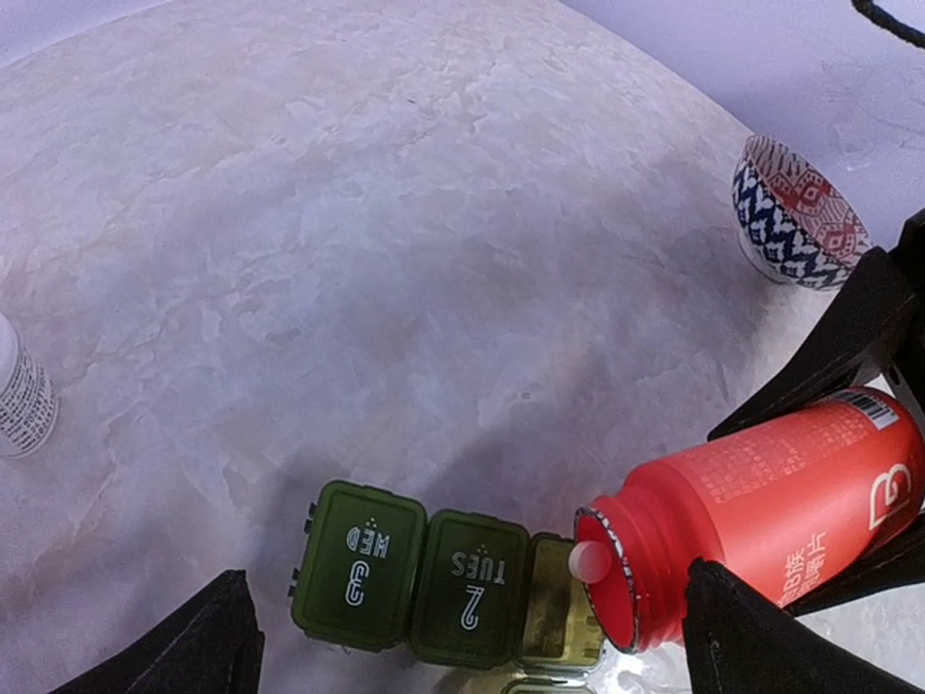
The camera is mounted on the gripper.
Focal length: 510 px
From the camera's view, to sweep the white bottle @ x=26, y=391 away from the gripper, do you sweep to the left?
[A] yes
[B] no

A

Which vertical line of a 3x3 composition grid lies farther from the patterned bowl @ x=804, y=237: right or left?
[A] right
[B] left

B

